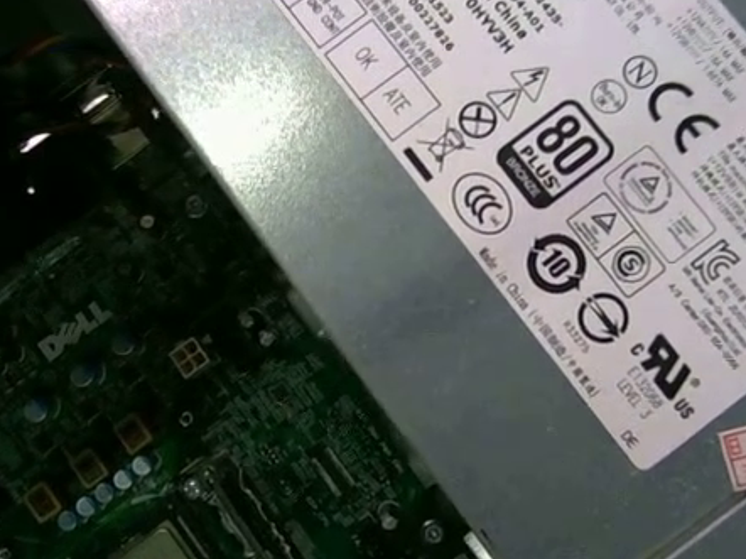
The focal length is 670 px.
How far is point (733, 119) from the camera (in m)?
0.079
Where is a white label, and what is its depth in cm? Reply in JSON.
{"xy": [635, 174], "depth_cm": 7.9}
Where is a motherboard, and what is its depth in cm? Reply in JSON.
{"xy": [117, 468], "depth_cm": 21.8}
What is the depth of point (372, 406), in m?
0.220
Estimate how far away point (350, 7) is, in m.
0.081
